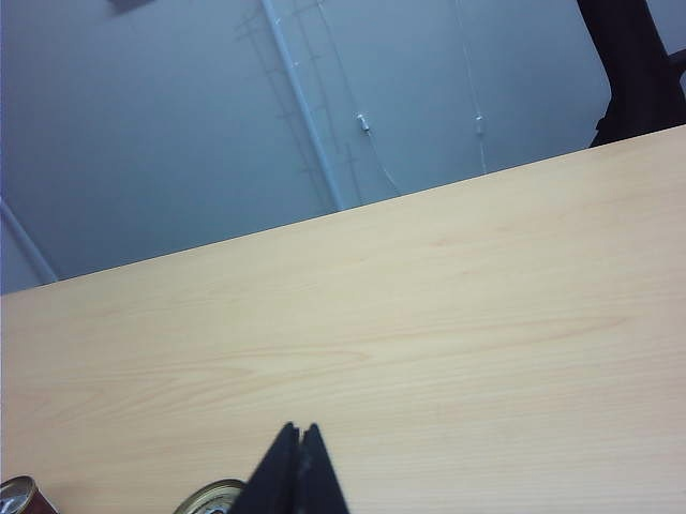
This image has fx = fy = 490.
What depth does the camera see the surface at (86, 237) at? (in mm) Close to 2318 mm.
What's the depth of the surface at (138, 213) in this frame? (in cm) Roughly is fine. About 221 cm.
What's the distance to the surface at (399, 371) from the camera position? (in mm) Approximately 381 mm.
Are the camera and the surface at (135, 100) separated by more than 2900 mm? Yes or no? No.
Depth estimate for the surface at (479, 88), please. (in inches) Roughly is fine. It's about 70 in away.
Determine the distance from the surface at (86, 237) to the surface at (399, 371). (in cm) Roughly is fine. 233 cm
